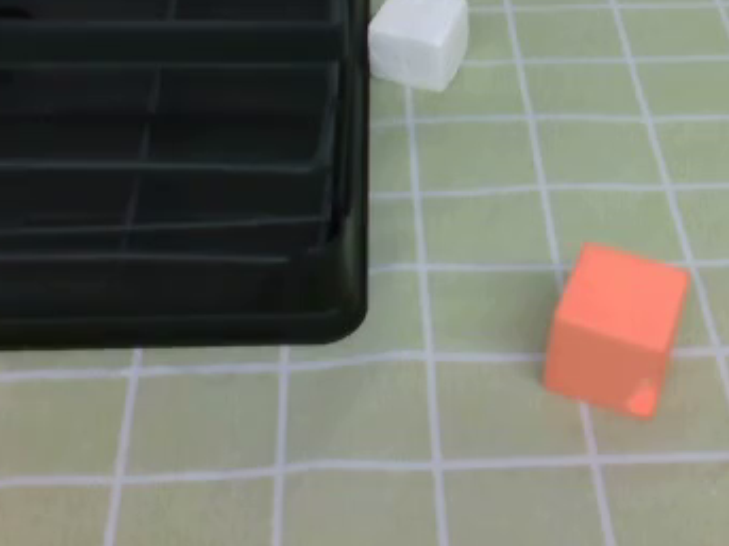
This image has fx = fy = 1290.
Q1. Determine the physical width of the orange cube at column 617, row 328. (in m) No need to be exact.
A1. 0.04m

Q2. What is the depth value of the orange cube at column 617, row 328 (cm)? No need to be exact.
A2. 39cm

